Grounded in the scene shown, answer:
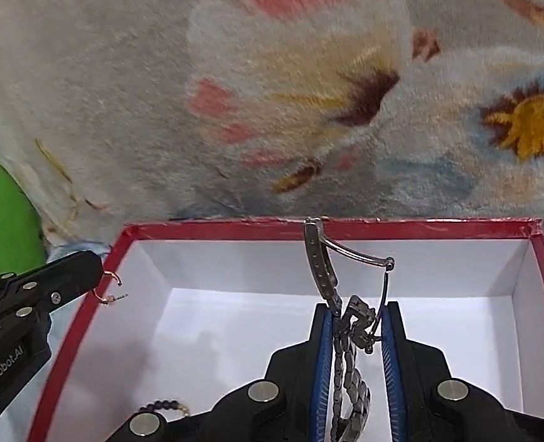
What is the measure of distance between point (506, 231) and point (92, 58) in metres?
0.34

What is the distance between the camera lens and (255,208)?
383 millimetres

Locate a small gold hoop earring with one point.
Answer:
[110, 286]

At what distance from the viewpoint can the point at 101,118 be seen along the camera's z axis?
0.34m

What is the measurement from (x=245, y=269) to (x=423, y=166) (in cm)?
16.8

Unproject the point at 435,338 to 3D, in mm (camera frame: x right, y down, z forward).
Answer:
(120, 89, 265)

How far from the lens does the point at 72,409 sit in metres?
0.25

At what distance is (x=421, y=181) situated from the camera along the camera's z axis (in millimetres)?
304

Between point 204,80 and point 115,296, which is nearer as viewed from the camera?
point 204,80

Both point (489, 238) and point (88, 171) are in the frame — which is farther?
point (88, 171)

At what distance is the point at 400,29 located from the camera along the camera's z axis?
0.689ft

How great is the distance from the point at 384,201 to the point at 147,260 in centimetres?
22.4

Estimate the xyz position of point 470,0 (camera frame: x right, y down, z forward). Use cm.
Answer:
(11.0, -13.2, 18.0)

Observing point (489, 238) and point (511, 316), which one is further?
point (511, 316)

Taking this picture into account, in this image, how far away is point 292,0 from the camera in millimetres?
210

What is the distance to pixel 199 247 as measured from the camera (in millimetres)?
316

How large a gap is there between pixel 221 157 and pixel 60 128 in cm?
19.0

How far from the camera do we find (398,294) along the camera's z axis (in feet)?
0.97
